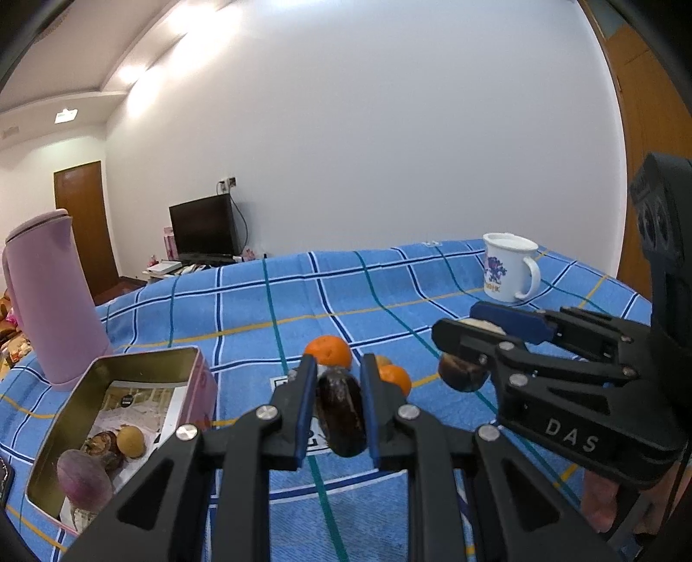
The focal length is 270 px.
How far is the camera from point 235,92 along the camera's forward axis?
1.37 meters

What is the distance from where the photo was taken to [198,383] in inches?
7.46

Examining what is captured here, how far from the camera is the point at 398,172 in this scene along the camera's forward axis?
123.7 cm

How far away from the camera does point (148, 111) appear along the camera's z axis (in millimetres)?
1763

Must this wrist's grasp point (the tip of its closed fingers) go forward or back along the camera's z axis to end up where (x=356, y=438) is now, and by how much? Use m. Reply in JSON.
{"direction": "back", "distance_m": 0.023}

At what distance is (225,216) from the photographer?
162.5cm

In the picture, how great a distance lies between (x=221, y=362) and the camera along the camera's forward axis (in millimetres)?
273

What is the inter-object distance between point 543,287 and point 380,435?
1.541 ft

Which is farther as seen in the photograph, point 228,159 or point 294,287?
point 228,159

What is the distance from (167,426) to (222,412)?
58 millimetres

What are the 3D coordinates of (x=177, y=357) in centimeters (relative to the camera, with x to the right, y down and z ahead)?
(-16.0, 6.1, 22.3)

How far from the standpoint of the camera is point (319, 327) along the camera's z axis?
33.7cm

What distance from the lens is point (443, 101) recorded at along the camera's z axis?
98.3cm

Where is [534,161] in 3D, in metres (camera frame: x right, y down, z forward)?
(0.964, -0.663, 0.905)

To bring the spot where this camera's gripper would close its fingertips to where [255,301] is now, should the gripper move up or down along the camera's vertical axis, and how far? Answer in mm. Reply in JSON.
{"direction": "up", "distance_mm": 27}

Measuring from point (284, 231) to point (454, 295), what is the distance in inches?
55.66

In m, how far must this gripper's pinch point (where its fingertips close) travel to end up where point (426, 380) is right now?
0.14

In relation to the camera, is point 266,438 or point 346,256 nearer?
point 266,438

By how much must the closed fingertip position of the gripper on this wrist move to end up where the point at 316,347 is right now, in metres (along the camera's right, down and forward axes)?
(-0.020, 0.015, 0.116)

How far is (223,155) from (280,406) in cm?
203.8

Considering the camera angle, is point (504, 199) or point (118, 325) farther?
point (504, 199)

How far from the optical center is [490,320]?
0.15 meters

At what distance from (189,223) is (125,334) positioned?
1812 millimetres

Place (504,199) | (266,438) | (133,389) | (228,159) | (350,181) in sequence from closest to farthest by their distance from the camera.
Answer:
(266,438) < (133,389) < (504,199) < (350,181) < (228,159)

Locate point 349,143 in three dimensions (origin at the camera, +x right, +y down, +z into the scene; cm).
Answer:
(5.7, -82.9, 127.2)

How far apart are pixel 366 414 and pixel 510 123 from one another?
1454mm

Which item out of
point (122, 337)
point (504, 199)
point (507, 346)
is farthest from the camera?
point (504, 199)
